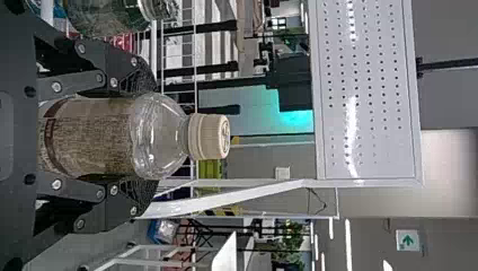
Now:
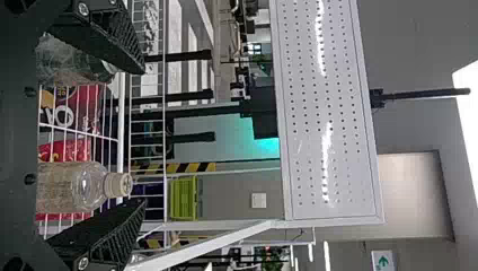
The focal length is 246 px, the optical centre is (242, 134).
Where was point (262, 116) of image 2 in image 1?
[289, 88]
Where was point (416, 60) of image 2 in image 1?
[463, 27]
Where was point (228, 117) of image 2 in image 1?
[253, 90]
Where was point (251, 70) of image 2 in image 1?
[276, 46]
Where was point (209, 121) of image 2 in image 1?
[233, 93]
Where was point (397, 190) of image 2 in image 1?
[429, 168]
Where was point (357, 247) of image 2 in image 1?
[381, 225]
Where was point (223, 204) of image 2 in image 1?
[247, 177]
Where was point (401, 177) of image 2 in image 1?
[435, 155]
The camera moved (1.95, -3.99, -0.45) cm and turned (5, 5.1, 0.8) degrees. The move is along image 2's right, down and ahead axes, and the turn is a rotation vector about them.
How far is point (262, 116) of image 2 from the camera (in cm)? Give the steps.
Match in image 1: (289, 88)
Lens distortion: small
With the camera's turn undone = (289, 88) rotated by (-5, -5.1, -0.8) degrees = (266, 110)
Shift in y = 110 − 116 = -6 px, too small to triangulate
Estimated depth ≈ 145.6 cm
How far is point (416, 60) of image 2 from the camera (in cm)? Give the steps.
Match in image 1: (463, 27)
Lens distortion: small
With the camera's turn undone = (463, 27) rotated by (-5, -5.1, -0.8) degrees = (419, 55)
Shift in y = 55 − 60 = -5 px, too small to triangulate
Estimated depth ≈ 227.0 cm
